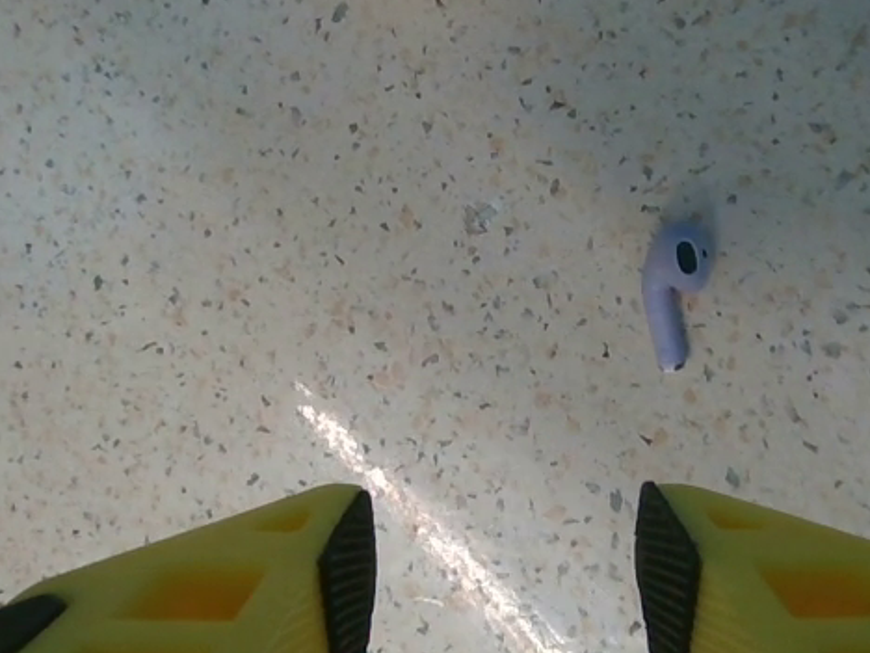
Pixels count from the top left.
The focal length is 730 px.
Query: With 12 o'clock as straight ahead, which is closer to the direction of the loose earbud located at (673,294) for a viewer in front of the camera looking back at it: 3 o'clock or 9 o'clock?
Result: 9 o'clock
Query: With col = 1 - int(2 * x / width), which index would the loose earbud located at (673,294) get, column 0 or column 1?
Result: column 0
